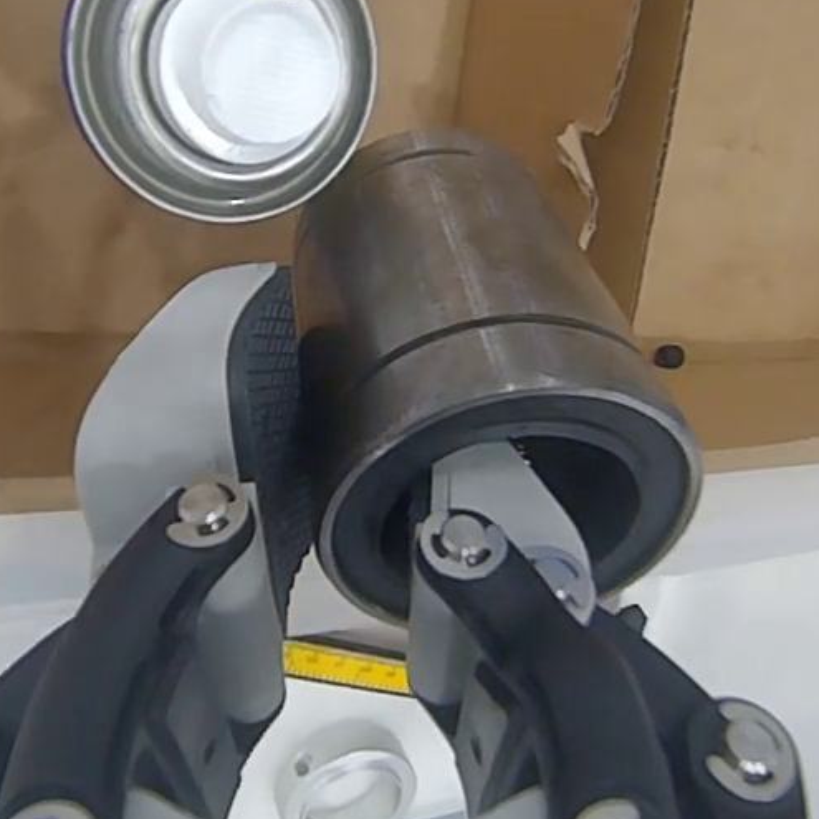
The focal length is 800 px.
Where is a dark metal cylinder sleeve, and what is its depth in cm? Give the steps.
Position in the image: (469, 316)
Edge pixels: (302, 392), (636, 343)
Apparent size = √((636 - 302)² + (392 - 343)²) = 338 px
True size ≈ 4.9 cm
Depth = focal length × true size / apparent size = 800 × 4.9 / 338 = 11.6 cm
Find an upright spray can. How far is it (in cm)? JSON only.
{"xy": [219, 55], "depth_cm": 9.2}
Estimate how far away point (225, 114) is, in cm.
9.6
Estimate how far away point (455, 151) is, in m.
0.14
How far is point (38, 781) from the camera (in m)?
0.07
